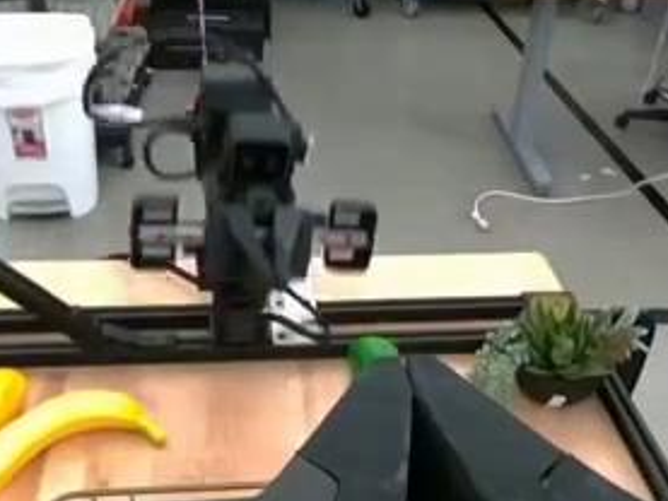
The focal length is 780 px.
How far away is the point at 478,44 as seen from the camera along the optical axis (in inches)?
162.14

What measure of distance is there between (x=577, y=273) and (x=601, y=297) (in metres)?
0.129

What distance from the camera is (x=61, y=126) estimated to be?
2334 mm

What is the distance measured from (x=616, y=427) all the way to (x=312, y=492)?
759 mm

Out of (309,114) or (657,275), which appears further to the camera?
(309,114)

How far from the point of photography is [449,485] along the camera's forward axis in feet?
0.256

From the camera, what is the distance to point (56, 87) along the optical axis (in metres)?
2.236

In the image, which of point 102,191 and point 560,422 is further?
point 102,191

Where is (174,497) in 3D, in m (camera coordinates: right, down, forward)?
(-0.137, 0.211, 0.664)

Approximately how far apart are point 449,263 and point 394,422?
892mm

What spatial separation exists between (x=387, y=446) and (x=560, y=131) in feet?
11.084

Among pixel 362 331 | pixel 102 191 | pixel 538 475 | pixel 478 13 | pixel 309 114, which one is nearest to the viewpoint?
pixel 538 475

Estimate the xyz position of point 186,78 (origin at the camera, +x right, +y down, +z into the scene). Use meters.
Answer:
(-0.655, -0.765, 3.455)

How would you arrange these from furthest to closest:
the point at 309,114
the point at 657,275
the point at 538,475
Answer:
1. the point at 309,114
2. the point at 657,275
3. the point at 538,475

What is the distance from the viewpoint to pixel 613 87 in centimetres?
371.1

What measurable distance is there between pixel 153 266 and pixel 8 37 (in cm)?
192.0

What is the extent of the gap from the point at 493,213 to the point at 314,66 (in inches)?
56.31

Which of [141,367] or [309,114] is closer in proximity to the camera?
[141,367]

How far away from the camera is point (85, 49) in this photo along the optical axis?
226.0cm

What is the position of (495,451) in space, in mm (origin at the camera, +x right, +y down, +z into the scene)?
(15, 19, 75)

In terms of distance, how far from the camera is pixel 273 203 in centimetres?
57.5

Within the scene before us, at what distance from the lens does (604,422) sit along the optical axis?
76.3 centimetres

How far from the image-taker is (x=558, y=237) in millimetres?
2604
